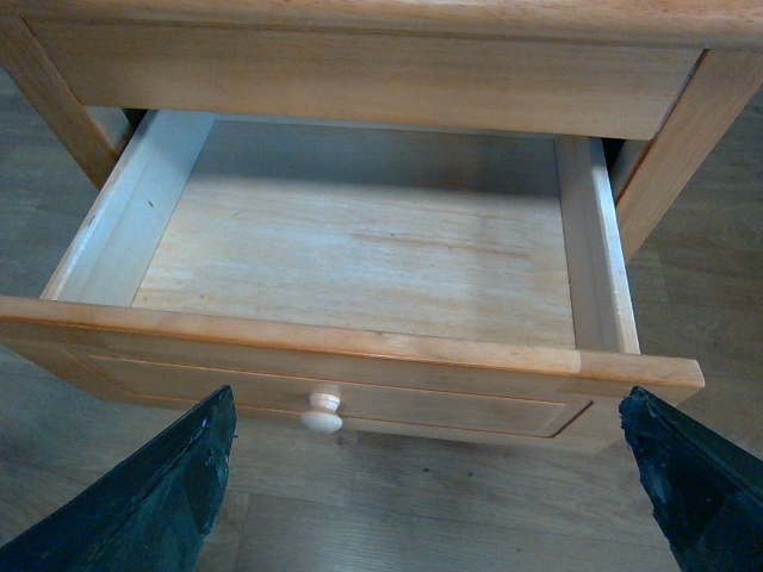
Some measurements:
**Question:** In what sideways direction, relative to this photo, does the round knob have to be moved to line up with the gripper?
**Answer:** right

**Question:** to line up with the drawer at (359, 346), should the gripper go left or right?
**Answer:** left

**Question:** Would advancing the gripper 6 inches along its pointing direction leave the fingertips short of the point level with the round knob? Reply YES or NO.
**Answer:** NO

**Question:** Say the robot moves its gripper 9.3 inches forward in the direction it's pointing. Would the fingertips end up short of where they'd be level with the drawer at (359, 346)? Reply YES or NO.
**Answer:** NO

